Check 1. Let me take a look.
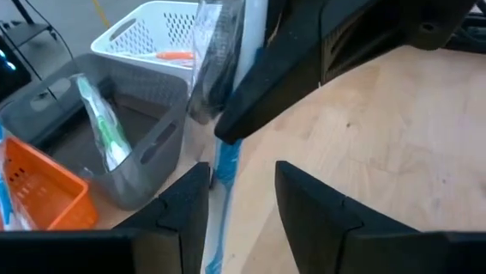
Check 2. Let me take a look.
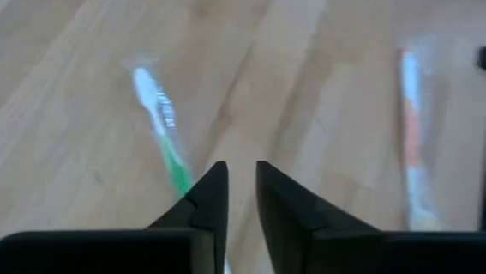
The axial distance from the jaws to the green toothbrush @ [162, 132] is 9.6 centimetres.
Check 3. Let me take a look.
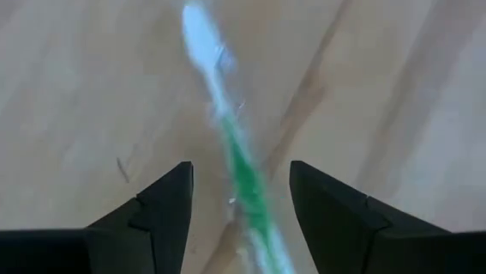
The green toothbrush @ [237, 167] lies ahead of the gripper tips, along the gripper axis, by 2.4 centimetres.
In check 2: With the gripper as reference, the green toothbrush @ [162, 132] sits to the left.
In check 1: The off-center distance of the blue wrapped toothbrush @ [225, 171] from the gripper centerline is 0.6 centimetres to the left.
